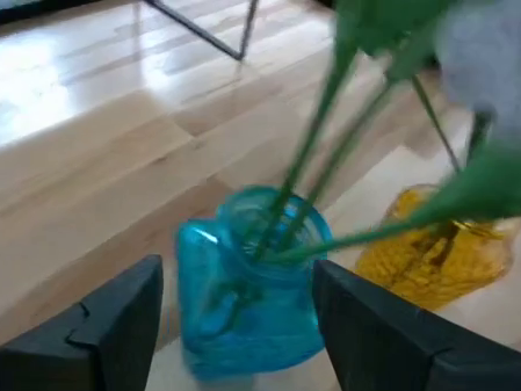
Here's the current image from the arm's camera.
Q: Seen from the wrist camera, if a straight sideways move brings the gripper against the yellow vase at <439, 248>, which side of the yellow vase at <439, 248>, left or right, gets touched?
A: Left.
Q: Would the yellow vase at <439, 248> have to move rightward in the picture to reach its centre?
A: No.
